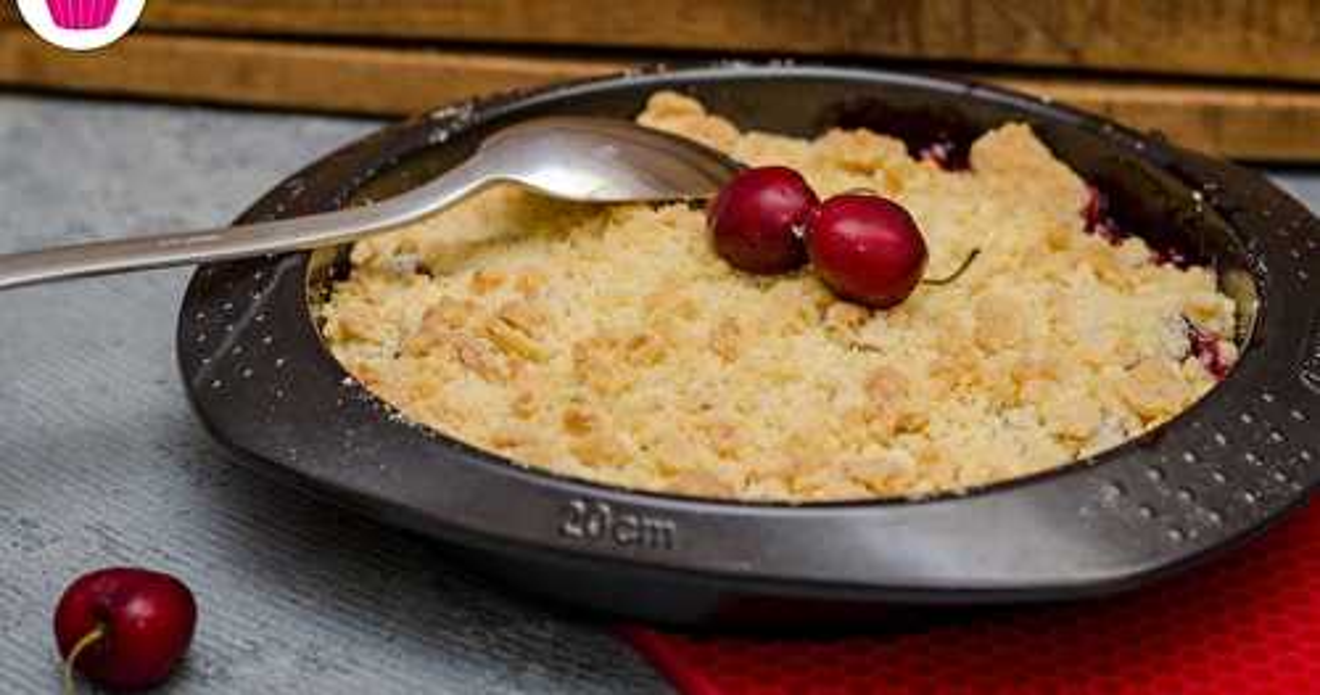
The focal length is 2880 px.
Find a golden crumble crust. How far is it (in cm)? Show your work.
Position in the image: (780, 347)
Opposite edges: (328, 331), (1231, 331)
Span in pixels = 1231 − 328 = 903 px
True span ≈ 19.3 cm
Distance from the camera = focal length × true span ÷ span in pixels = 2880 × 19.3 ÷ 903 = 61.6 cm
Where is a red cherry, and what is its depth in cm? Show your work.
Position in the image: (867, 249)
Opposite edges: (817, 210), (914, 286)
Span in pixels = √((914 − 817)² + (286 − 210)²) = 123 px
True span ≈ 2.7 cm
Distance from the camera = focal length × true span ÷ span in pixels = 2880 × 2.7 ÷ 123 = 63.2 cm
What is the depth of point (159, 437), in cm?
67.2
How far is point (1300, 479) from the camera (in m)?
0.561
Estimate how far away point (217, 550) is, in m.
0.624
